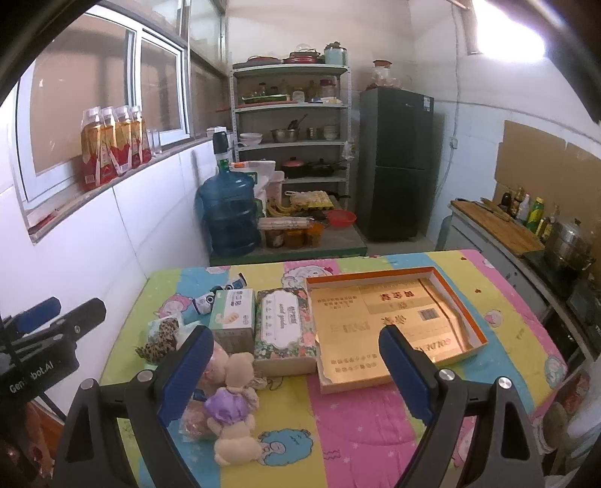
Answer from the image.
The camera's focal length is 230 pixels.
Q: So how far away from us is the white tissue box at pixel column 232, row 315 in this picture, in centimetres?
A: 32.8 centimetres
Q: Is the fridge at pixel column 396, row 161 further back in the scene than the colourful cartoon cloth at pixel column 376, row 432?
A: yes
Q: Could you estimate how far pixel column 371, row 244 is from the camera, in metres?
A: 2.172 metres
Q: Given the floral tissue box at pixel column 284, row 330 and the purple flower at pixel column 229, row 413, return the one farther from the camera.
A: the floral tissue box
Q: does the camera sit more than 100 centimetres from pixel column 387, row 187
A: yes
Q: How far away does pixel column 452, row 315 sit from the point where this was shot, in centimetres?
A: 36.4 centimetres
